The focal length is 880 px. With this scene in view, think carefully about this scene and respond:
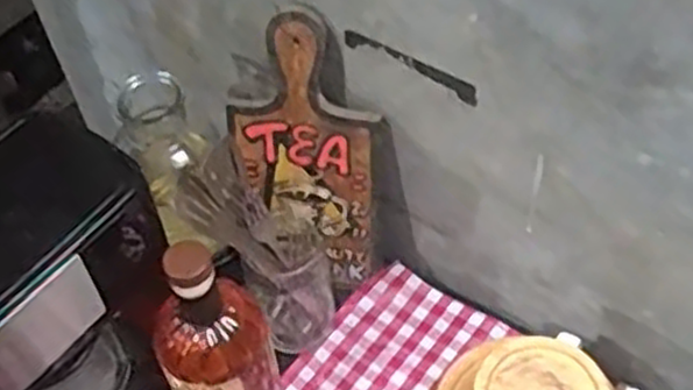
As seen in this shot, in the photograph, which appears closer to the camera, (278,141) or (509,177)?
(509,177)

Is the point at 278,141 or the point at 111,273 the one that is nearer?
the point at 111,273

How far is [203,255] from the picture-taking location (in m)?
0.630

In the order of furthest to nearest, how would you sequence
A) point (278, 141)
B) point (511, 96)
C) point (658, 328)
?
1. point (278, 141)
2. point (658, 328)
3. point (511, 96)

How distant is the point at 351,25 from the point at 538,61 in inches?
6.79

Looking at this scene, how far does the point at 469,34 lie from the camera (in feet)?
2.088

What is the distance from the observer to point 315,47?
743mm

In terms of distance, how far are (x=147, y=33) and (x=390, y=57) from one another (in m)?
0.381

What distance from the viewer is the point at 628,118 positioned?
59.3 centimetres

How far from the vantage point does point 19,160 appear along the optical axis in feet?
2.238

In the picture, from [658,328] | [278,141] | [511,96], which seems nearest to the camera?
[511,96]

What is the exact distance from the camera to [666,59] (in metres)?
0.541

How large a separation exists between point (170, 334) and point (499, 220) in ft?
0.961

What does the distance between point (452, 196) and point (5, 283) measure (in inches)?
15.22

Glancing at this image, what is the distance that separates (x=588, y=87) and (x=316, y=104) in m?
0.259

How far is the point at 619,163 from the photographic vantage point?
626 millimetres

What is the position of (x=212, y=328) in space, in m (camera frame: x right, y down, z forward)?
(-0.105, 0.105, 0.687)

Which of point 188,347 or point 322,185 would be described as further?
point 322,185

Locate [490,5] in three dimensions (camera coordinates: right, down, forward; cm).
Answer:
(9.9, -13.0, 60.4)

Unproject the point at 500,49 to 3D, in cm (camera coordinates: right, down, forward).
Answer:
(11.0, -10.4, 62.9)

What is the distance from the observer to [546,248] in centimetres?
74.4

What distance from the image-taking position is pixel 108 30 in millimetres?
1036

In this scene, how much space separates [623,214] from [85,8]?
671 millimetres
